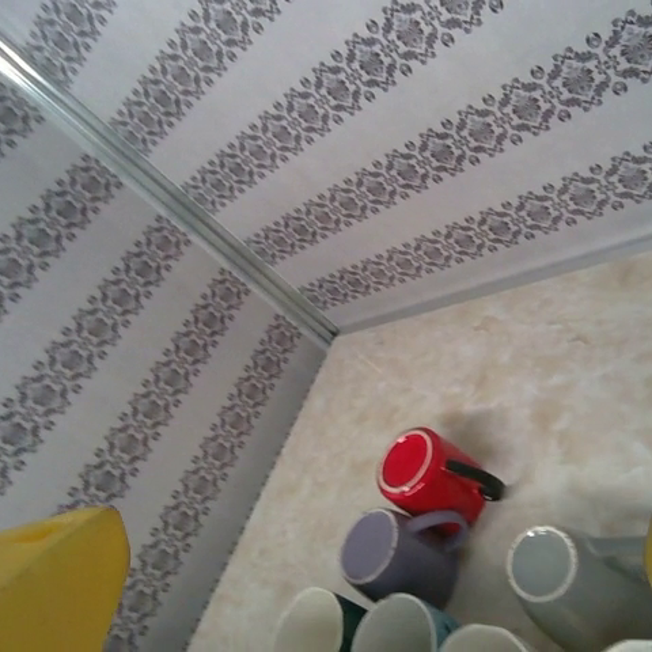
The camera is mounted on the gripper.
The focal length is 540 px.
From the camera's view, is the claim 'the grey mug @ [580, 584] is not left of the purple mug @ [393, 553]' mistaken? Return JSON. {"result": "no"}
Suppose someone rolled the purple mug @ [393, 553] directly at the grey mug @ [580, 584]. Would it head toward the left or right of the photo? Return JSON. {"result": "right"}
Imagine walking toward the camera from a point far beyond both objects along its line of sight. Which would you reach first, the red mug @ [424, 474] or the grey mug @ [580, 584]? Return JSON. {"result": "the red mug"}
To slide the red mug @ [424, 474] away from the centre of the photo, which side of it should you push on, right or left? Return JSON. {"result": "left"}
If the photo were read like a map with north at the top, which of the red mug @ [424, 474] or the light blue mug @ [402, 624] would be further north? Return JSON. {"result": "the red mug"}
